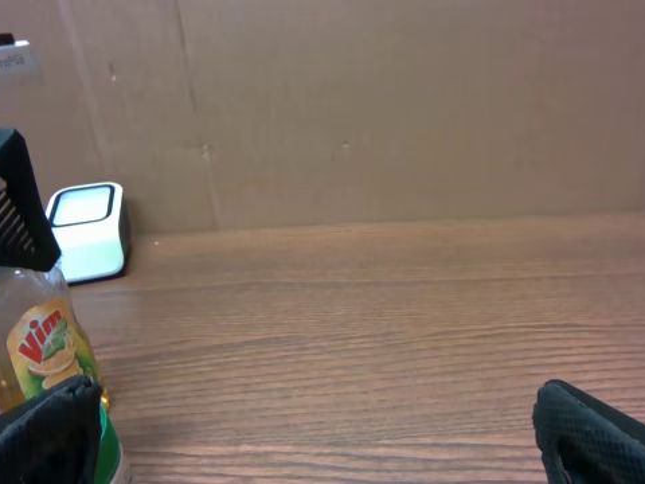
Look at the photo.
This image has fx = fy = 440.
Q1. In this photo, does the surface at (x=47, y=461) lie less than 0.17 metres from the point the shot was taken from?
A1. Yes

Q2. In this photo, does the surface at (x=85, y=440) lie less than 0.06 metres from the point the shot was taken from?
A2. No

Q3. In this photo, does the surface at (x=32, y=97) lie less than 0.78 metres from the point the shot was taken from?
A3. Yes

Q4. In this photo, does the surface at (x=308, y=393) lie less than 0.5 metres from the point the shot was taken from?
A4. Yes

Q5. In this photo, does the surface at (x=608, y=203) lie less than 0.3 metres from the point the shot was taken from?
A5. No

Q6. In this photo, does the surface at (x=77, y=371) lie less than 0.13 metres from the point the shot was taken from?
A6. No

